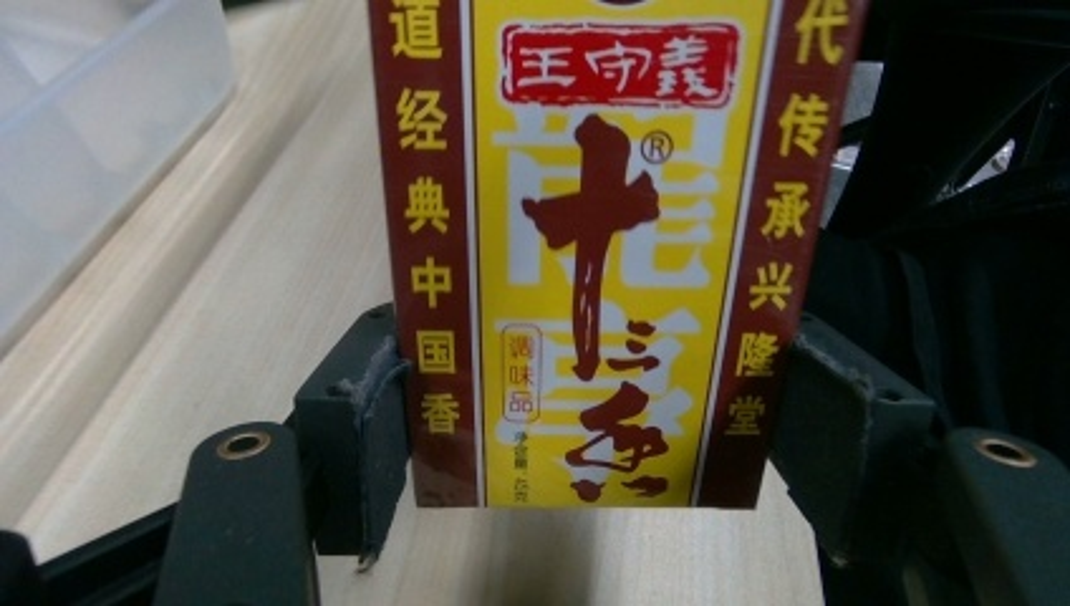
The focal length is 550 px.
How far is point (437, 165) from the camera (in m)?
0.069
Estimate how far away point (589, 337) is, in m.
0.078
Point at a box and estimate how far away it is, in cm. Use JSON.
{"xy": [606, 130], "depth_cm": 6.7}
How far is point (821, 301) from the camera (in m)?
0.302
